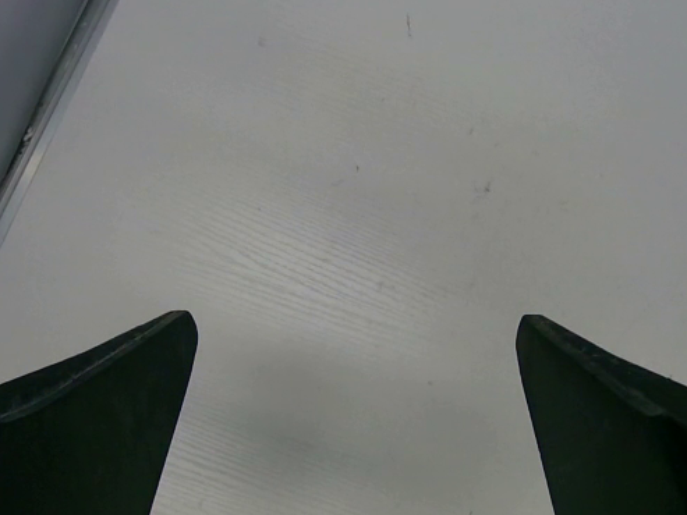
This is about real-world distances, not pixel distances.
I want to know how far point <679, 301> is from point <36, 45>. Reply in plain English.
The straight-line distance between point <679, 301> and point <36, 45> is 0.492 m.
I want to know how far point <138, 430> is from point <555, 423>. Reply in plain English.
The straight-line distance between point <138, 430> and point <555, 423> is 0.090 m.
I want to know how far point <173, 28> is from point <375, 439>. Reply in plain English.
The straight-line distance between point <173, 28> and point <375, 439> is 0.315 m.
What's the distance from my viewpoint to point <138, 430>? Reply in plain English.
The camera is separated from point <138, 430> by 0.118 m.
